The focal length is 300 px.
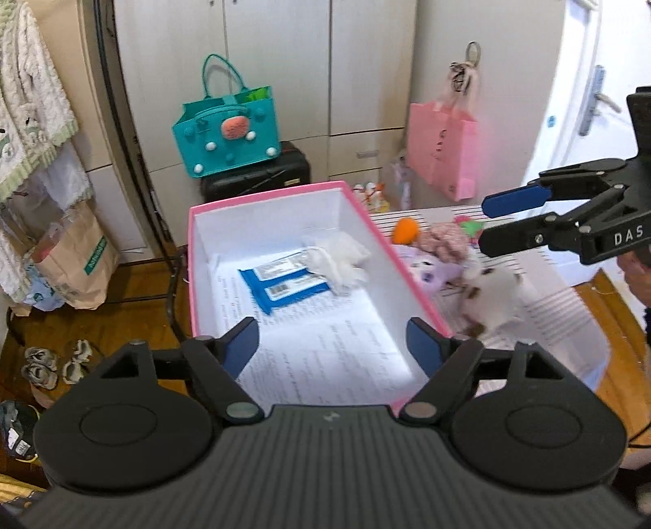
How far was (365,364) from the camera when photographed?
1.071 feet

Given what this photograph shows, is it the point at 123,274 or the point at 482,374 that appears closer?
the point at 482,374

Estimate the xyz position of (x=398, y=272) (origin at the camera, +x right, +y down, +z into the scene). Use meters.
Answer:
(0.071, 0.020, 0.305)

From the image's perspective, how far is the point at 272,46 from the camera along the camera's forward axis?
0.811 meters

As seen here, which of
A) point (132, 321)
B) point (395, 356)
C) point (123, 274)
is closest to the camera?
point (395, 356)

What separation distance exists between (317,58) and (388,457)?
43.44 inches

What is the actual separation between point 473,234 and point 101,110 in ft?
4.043

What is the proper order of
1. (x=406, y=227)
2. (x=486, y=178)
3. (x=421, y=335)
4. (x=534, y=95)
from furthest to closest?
1. (x=486, y=178)
2. (x=534, y=95)
3. (x=406, y=227)
4. (x=421, y=335)

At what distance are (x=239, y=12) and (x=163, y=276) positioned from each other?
1.121 m

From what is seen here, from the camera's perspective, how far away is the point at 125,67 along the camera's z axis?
2.165ft

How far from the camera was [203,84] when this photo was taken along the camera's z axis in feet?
2.651

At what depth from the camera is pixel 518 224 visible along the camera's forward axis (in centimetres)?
15.3

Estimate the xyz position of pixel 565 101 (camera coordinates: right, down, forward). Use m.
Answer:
(0.590, -0.376, 0.513)

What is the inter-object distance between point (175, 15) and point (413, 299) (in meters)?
0.996

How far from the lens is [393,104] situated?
3.670ft

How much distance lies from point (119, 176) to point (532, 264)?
4.442 ft

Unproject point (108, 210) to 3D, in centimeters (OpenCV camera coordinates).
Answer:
(-95.5, -18.3, 105.5)

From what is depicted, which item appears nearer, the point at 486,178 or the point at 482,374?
the point at 482,374

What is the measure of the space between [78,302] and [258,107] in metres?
0.964

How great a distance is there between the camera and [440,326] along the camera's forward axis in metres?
0.249

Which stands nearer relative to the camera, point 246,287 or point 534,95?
point 246,287

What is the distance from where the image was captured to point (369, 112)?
3.639 ft

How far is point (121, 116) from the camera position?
2.689ft
